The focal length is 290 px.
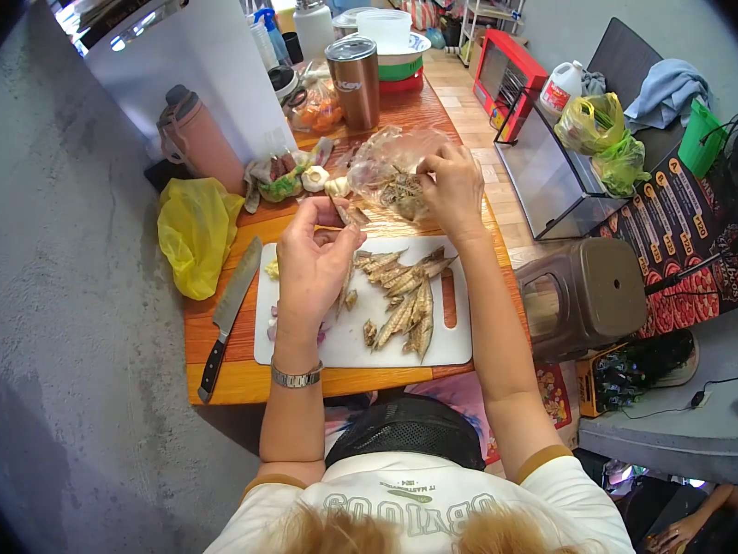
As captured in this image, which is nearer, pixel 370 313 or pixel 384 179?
pixel 370 313

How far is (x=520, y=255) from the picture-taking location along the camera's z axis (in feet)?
3.794

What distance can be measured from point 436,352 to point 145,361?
434 millimetres

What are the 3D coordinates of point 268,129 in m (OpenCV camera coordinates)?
(-0.169, -0.247, 0.410)

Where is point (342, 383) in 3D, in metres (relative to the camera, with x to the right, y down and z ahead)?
(-0.039, 0.157, 0.396)

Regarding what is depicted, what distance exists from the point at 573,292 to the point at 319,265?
0.730 metres

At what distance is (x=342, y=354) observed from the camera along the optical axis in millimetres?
399

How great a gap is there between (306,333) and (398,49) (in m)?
0.658

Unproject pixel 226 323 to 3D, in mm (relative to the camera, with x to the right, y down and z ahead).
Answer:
(-231, 74, 415)

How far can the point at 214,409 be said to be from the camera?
0.510 metres

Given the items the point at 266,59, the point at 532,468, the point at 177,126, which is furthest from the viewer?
the point at 266,59

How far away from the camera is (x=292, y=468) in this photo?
0.972ft

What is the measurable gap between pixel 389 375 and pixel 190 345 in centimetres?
33.8

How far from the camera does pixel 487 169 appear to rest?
1304 millimetres

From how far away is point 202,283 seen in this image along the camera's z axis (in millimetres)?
408

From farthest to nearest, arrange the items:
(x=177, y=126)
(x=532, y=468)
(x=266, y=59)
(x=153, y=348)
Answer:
(x=266, y=59)
(x=153, y=348)
(x=177, y=126)
(x=532, y=468)

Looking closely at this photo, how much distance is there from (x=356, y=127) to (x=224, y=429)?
0.728 metres

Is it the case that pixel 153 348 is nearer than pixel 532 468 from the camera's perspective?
No

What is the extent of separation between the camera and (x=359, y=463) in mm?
306

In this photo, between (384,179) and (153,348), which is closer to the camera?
(153,348)

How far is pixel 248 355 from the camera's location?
1.341 feet

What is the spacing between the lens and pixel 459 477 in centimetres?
25.0

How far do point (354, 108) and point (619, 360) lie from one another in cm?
132.4
